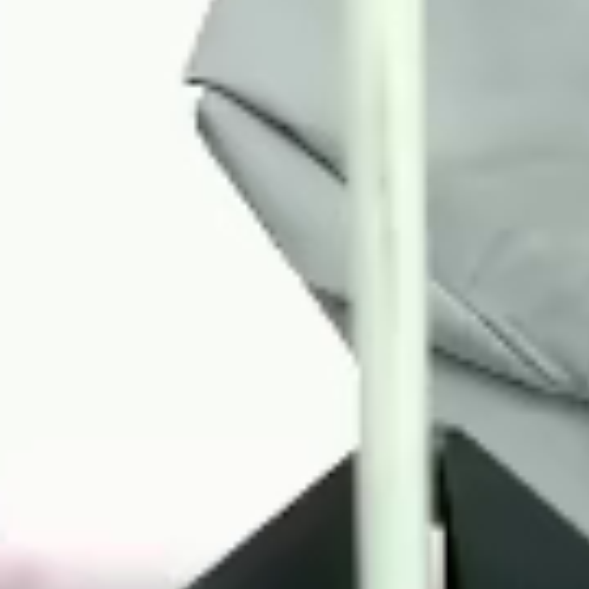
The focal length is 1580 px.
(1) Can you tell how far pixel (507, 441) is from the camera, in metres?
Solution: 0.398 m
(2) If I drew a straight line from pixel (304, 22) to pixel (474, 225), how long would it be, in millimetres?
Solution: 73 mm
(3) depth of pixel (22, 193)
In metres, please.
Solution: 0.418 m
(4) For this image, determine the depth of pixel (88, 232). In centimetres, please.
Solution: 41.6 cm
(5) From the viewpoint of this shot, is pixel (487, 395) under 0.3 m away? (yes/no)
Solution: no
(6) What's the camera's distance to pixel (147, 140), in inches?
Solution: 16.6 in
